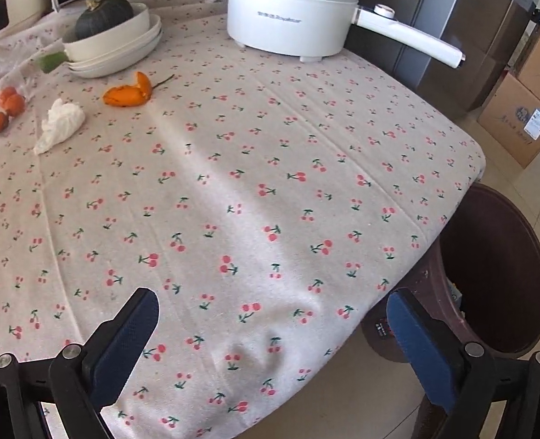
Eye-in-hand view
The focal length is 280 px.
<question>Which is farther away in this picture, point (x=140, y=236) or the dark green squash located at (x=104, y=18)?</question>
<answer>the dark green squash located at (x=104, y=18)</answer>
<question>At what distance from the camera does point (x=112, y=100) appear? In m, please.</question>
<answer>0.30 m</answer>
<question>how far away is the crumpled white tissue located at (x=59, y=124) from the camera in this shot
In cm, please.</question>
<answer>25 cm</answer>
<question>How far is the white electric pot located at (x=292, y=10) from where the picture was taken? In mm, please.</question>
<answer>323 mm</answer>
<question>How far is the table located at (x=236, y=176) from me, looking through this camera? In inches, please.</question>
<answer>10 in</answer>
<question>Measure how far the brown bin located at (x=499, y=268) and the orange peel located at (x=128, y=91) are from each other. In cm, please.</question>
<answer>65 cm</answer>
